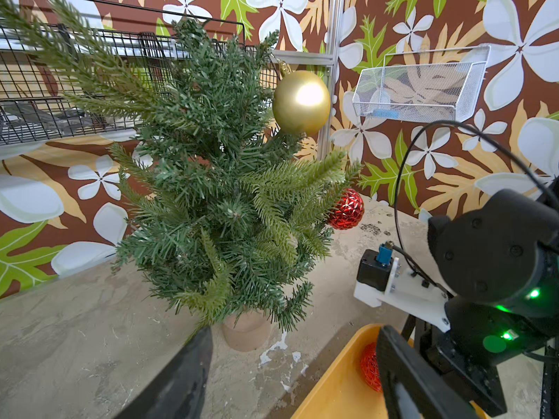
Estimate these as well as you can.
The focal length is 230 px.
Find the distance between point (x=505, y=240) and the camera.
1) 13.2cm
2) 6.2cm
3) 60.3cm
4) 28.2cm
1
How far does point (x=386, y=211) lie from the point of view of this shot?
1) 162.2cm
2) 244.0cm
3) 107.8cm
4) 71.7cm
4
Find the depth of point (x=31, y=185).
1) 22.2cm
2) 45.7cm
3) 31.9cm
2
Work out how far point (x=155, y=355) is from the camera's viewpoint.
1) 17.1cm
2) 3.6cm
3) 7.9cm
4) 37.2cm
4
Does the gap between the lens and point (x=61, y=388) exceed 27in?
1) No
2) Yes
1
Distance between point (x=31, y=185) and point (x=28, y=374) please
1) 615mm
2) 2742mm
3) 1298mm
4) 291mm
4
